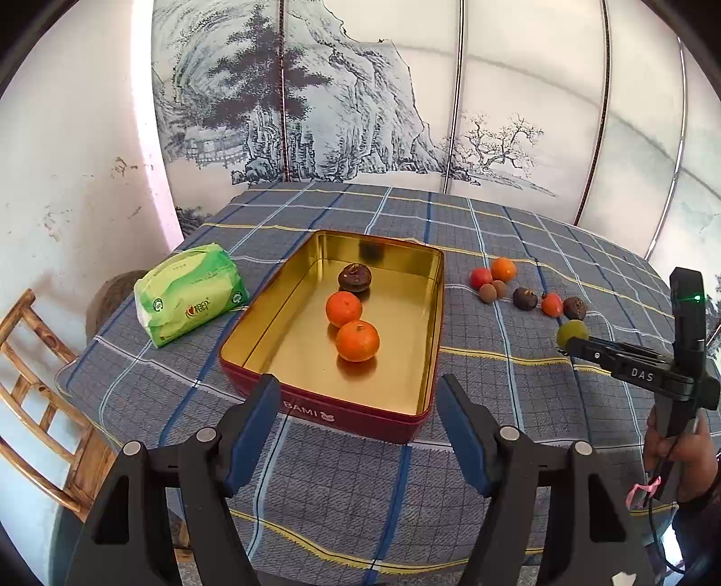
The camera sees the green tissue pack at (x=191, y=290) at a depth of 10.7 in.
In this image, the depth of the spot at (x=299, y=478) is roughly 7.1 in.
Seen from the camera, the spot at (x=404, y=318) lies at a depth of 12.5 in.
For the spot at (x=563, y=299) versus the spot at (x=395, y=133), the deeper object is the spot at (x=395, y=133).
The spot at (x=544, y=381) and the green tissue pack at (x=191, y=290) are 15.9 in apart.
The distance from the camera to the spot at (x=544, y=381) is 9.7 in.
